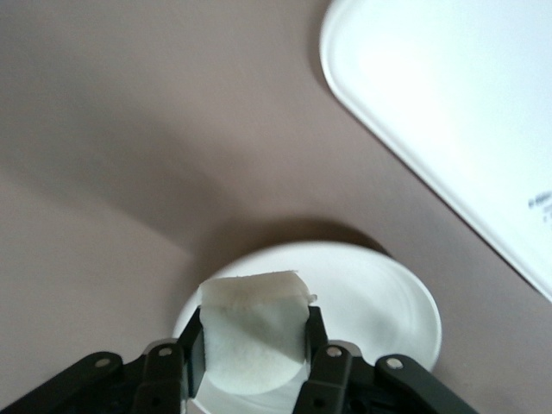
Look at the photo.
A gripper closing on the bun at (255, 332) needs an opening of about 42 mm.
